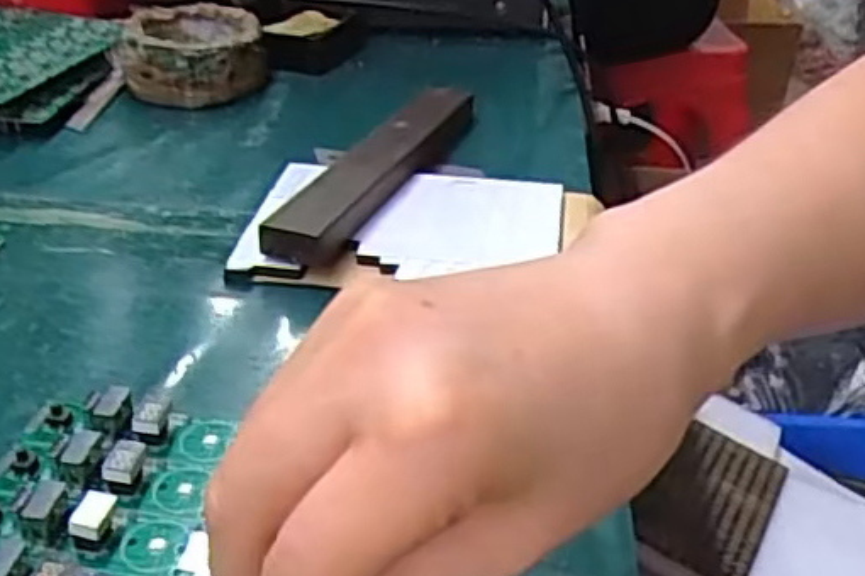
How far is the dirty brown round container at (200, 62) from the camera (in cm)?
62.9
